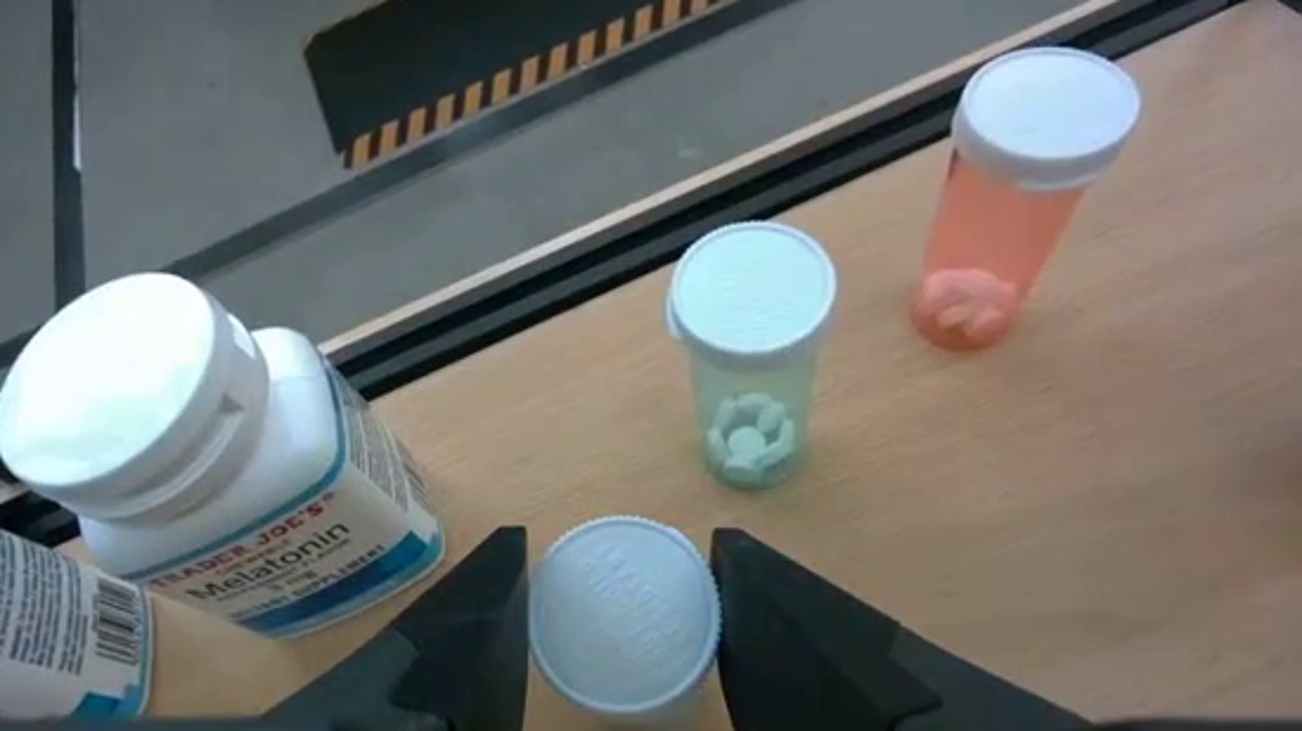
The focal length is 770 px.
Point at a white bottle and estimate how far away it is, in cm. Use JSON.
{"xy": [183, 424], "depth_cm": 11.1}
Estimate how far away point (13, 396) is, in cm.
11.9
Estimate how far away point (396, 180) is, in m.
1.450
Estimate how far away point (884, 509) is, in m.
0.165
